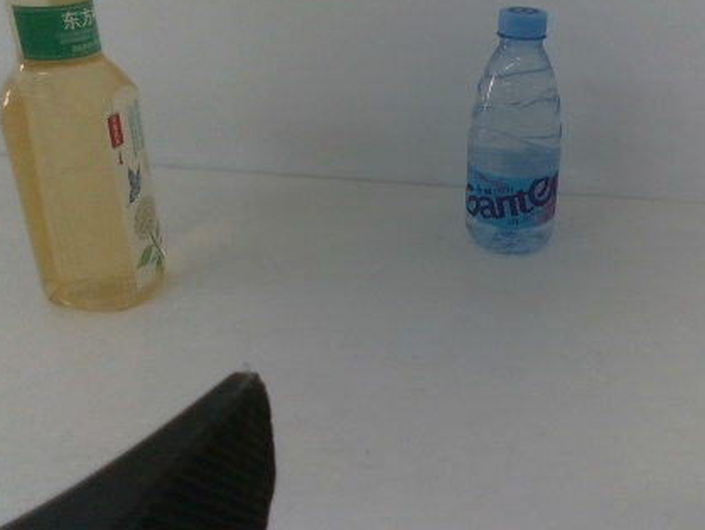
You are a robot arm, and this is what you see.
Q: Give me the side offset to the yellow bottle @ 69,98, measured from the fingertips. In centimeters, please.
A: 21 centimeters left
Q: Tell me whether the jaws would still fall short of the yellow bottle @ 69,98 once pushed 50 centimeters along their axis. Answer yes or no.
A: No
